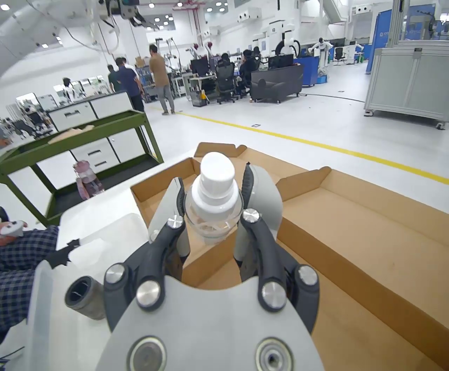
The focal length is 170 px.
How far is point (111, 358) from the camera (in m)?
0.043
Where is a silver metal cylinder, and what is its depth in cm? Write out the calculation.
Location: (85, 294)
Endpoints: (81, 313), (97, 281)
Size in the image = sqrt((97 - 81)^2 + (313 - 281)^2) = 36 px
Actual size: about 5.3 cm
Distance = focal length * actual size / size in the image = 170 * 5.3 / 36 = 25.0 cm
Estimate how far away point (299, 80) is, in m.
3.539
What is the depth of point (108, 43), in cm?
502.4
